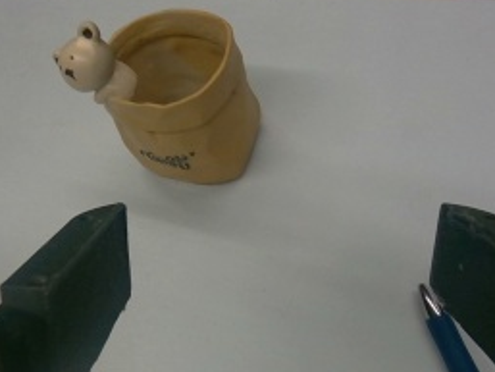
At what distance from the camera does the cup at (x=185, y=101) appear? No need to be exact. approx. 192 millimeters
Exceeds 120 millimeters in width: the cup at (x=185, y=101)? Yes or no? no
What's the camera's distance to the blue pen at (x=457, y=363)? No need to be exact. approx. 175 millimeters
